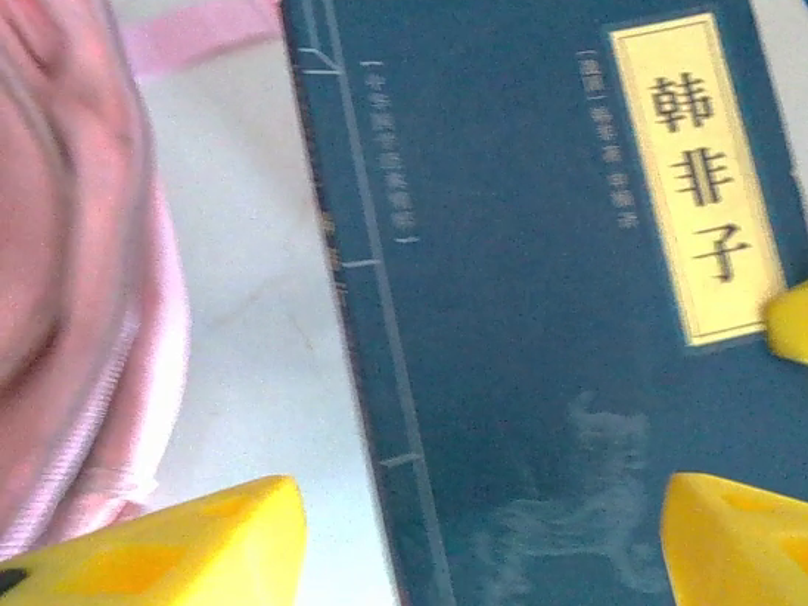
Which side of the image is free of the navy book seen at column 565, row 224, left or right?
Left
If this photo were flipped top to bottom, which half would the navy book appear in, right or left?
Right
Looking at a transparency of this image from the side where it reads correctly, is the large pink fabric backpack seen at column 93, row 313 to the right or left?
Left
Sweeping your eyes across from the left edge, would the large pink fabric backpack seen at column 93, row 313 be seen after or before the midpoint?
Before
